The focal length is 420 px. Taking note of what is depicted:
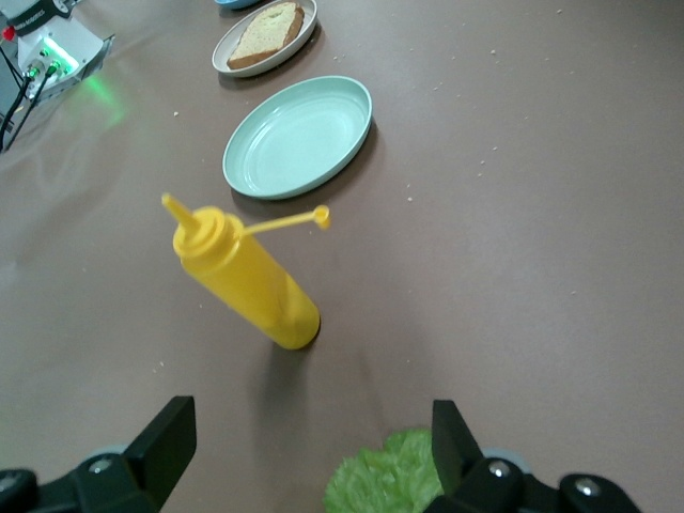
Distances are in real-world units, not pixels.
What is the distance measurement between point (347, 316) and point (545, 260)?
0.541ft

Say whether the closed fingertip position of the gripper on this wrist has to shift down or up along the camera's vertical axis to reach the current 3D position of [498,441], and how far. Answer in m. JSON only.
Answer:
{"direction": "down", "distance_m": 0.059}

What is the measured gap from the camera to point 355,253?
1.287 ft

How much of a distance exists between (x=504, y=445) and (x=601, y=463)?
0.173 feet

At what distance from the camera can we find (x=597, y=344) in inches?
10.77

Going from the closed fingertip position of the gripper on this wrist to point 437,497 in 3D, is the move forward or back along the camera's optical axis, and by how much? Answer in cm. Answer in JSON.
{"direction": "back", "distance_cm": 7.6}

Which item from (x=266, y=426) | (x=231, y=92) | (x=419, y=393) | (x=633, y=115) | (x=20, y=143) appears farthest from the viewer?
(x=20, y=143)

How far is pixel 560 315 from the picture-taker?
0.293 meters

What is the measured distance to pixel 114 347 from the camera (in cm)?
44.7

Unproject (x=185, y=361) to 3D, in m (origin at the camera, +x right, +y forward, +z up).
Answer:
(-0.154, 0.399, -0.100)

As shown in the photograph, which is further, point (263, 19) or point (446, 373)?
point (263, 19)

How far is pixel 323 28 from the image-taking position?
670 millimetres

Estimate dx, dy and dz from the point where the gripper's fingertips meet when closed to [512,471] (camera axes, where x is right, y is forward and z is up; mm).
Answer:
(53, -62, 7)

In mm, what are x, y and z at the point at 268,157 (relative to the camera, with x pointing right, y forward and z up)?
(-95, 520, 126)

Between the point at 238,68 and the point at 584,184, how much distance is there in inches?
22.42

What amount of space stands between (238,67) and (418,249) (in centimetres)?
50.5

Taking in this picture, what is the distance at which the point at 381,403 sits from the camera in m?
0.306

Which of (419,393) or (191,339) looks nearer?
(419,393)

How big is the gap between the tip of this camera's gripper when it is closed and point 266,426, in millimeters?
190

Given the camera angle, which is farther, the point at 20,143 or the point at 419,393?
the point at 20,143

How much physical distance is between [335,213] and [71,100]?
0.852m

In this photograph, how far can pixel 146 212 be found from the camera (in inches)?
22.36

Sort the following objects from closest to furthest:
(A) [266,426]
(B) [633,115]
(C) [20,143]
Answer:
(A) [266,426]
(B) [633,115]
(C) [20,143]

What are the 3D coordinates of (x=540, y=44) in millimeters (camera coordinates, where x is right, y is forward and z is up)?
(217, 454, 237)

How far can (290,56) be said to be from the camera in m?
0.644

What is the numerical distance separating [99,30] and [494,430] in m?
1.429

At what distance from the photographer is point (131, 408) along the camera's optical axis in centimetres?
39.2
